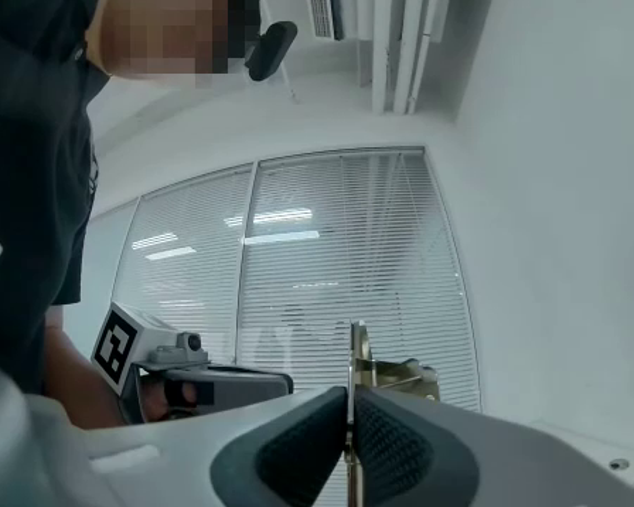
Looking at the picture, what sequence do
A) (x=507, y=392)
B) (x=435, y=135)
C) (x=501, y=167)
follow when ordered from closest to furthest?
1. (x=507, y=392)
2. (x=501, y=167)
3. (x=435, y=135)

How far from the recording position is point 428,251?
101.4cm

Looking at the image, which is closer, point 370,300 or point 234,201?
point 370,300

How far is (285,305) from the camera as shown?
3.348 ft

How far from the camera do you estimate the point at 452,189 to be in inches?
43.49

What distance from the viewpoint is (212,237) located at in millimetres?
1269

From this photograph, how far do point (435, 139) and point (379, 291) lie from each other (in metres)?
1.163

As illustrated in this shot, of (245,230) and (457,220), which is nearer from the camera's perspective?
(457,220)

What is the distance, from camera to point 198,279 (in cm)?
117.0

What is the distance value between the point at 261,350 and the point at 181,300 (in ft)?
1.897

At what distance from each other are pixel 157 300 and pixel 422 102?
2414mm

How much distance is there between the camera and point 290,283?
1.060m

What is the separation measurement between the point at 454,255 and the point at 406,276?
0.964 ft

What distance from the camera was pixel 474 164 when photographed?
113.2 cm

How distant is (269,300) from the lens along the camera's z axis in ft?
3.424

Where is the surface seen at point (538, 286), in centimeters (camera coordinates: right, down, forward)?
(94.0, 11.8, 62.3)

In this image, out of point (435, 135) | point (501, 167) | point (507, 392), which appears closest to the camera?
point (507, 392)

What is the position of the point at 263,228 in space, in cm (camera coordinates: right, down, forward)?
(-30.1, -14.2, 122.3)

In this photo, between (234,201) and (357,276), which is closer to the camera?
(357,276)

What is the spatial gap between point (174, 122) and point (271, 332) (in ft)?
8.209

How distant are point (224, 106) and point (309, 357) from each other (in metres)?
2.345

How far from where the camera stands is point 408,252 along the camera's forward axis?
1.028m

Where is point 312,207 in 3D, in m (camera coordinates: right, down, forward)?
(-0.031, -0.262, 1.226)
